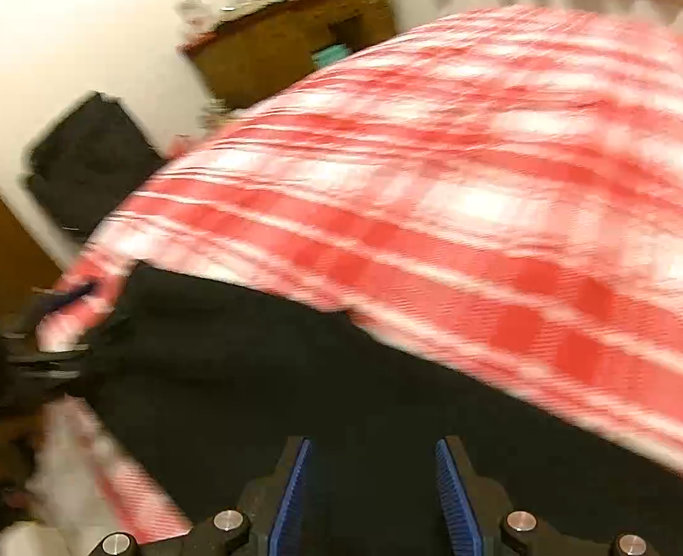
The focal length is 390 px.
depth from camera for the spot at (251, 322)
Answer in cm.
26.3 centimetres.
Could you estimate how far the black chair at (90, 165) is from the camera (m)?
1.440 metres.
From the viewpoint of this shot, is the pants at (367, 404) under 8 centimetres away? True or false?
False.
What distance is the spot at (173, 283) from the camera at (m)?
0.318 metres.
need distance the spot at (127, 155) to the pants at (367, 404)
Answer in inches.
71.3 inches.
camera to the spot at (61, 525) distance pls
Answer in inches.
8.2 inches.
